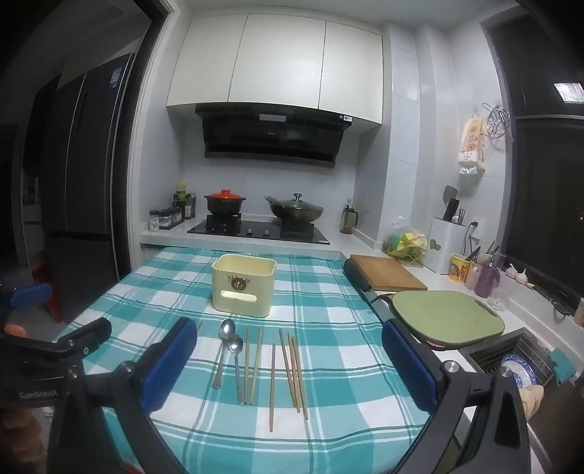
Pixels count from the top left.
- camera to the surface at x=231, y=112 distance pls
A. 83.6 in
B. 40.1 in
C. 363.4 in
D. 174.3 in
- B
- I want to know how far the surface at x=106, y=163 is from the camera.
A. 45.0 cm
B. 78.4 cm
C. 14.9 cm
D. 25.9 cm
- B
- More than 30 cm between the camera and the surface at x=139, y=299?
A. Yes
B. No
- A
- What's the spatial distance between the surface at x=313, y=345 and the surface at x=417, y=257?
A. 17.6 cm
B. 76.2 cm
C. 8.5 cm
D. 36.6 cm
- B
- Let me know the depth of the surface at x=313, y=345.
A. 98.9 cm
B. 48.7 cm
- B
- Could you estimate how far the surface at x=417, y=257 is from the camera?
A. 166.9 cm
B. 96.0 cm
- B
